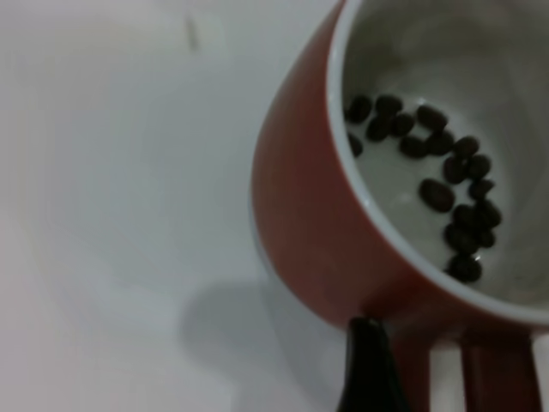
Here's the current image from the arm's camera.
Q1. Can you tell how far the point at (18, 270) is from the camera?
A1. approximately 169 mm

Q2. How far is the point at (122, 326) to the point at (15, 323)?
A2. approximately 33 mm

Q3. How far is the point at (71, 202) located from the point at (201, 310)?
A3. approximately 56 mm

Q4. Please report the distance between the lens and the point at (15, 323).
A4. approximately 166 mm

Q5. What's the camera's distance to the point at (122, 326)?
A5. approximately 170 mm

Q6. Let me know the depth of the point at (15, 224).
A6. approximately 171 mm

